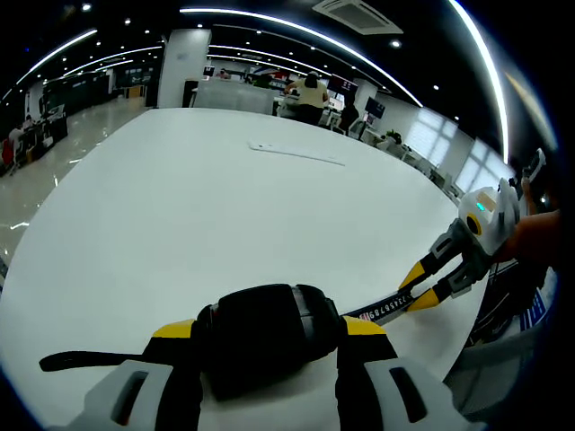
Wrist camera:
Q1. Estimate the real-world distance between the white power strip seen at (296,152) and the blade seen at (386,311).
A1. 0.407 m

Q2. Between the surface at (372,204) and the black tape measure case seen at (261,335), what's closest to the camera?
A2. the black tape measure case seen at (261,335)

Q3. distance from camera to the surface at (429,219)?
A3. 0.401 m

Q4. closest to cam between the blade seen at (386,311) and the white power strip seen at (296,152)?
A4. the blade

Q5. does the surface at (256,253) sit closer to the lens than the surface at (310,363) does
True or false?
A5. false

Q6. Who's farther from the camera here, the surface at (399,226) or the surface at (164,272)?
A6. the surface at (399,226)

